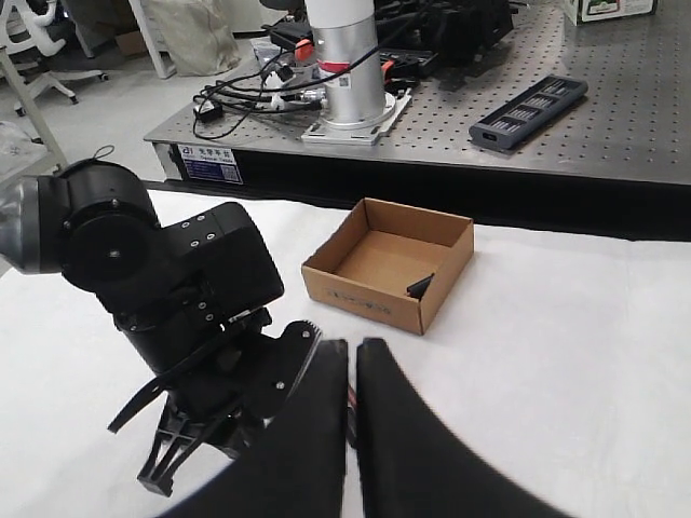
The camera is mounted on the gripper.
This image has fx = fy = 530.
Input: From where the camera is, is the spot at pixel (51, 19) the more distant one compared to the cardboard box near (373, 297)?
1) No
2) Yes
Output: 2)
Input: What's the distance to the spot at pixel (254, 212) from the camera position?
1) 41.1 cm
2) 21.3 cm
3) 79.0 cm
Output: 3)
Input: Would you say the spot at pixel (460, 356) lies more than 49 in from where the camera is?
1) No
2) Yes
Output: 1)
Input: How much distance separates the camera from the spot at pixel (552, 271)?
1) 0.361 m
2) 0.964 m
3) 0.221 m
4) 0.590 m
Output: 4)
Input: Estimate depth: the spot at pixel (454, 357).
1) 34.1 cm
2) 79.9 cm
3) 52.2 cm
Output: 3)
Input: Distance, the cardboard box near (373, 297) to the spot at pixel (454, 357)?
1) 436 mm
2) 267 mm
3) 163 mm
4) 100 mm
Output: 4)
